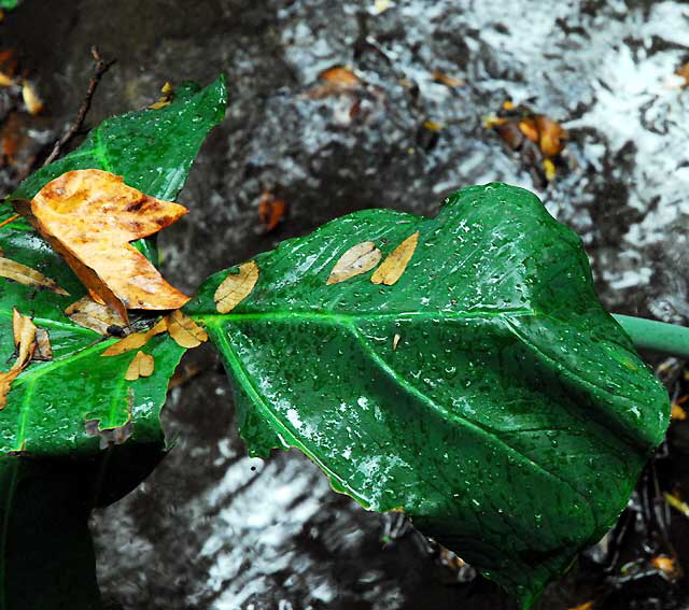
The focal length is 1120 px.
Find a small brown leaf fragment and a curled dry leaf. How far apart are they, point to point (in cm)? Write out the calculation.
Small brown leaf fragment: at (136, 340), depth: about 72.2 cm
Curled dry leaf: at (106, 236), depth: about 73.7 cm
Gap in the image plane: about 7.2 cm
Depth gap = 73.7 - 72.2 = 1.5 cm
Straight-line distance = sqrt(gap in the image plane^2 + depth gap^2) = sqrt(7.2^2 + 1.5^2) = 7.4 cm
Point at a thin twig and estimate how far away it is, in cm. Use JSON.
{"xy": [84, 107], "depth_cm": 81.1}
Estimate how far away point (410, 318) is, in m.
0.65
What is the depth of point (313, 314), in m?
0.68
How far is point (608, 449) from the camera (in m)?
0.63
